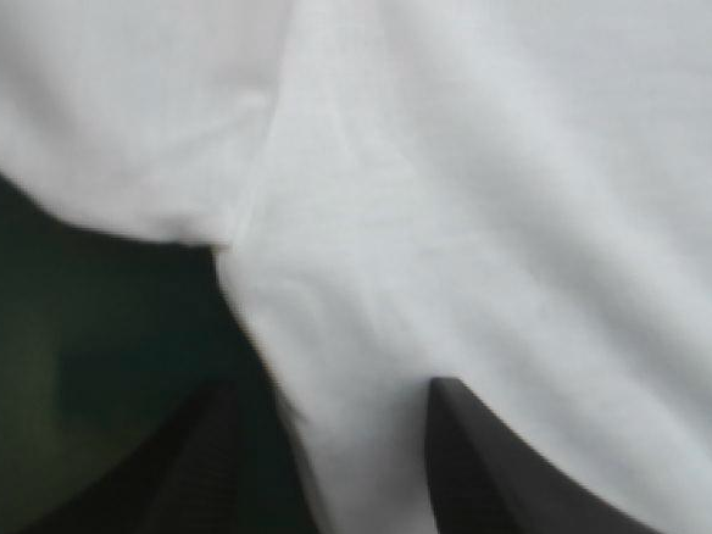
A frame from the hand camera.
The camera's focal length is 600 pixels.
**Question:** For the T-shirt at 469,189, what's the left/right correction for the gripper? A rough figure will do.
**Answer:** 3 centimeters right or so.

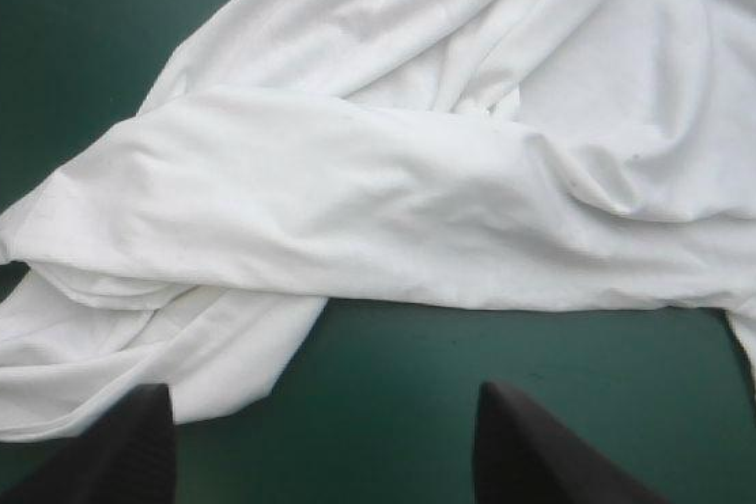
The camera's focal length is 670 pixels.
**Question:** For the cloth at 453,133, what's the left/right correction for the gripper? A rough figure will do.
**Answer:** 7 centimeters right or so.

